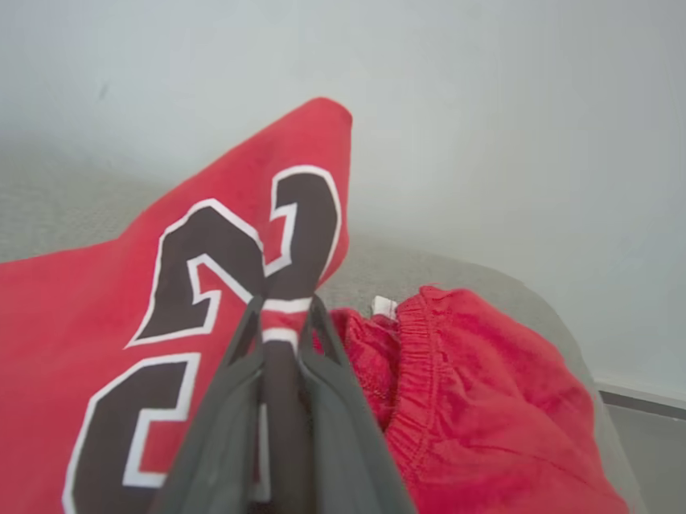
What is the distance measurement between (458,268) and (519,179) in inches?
6.37

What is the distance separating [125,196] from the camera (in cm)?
30.2

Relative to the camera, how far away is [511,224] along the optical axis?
19.66 inches

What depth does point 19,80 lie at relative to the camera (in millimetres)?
404

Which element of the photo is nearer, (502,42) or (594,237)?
(502,42)

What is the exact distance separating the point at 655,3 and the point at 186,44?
407 mm

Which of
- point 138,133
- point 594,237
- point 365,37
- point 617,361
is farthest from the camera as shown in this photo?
point 617,361

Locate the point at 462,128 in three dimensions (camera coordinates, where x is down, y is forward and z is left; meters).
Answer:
(-0.129, 0.432, -0.120)

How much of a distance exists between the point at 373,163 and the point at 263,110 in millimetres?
131

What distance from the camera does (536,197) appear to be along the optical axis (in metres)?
0.477

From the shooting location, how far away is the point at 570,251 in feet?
1.705

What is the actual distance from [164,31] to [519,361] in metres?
0.411

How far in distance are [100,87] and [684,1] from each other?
1.764 feet

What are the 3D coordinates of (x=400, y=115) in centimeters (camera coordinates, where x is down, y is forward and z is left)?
(-14.3, 42.4, -5.7)

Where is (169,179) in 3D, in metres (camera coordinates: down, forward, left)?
(-0.096, 0.476, 0.212)

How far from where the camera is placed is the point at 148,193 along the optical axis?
316 mm

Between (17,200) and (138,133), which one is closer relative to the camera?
(17,200)

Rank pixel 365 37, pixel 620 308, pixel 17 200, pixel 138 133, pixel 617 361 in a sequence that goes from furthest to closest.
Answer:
pixel 617 361 → pixel 620 308 → pixel 138 133 → pixel 365 37 → pixel 17 200

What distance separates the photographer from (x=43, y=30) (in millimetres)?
376

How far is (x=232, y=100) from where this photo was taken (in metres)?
0.419

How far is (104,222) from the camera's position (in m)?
0.270

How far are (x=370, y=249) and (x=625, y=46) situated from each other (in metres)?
0.286

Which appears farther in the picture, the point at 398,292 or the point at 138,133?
the point at 138,133
